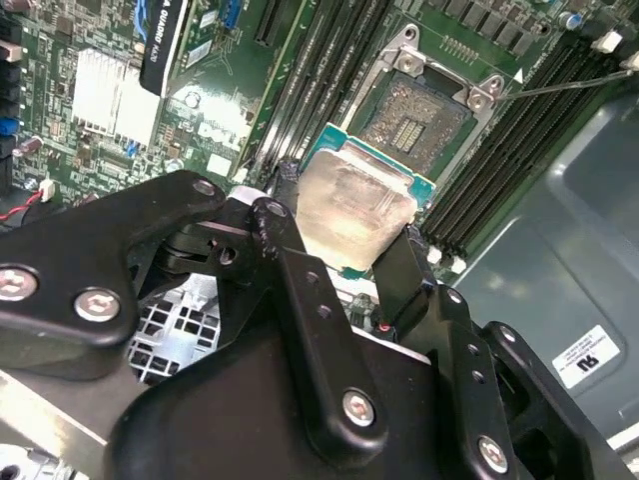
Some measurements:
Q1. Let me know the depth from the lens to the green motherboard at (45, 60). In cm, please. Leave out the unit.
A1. 21.4

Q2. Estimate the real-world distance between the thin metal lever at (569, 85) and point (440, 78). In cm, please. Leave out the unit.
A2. 6.8

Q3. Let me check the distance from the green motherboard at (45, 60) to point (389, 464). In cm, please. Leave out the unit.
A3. 25.7

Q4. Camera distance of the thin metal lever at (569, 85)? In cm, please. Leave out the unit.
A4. 20.9

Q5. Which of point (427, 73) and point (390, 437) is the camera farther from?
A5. point (427, 73)

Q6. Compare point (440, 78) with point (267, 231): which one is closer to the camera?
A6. point (267, 231)

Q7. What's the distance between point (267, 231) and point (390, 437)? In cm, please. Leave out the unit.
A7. 5.5

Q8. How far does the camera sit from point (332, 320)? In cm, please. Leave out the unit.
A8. 7.8

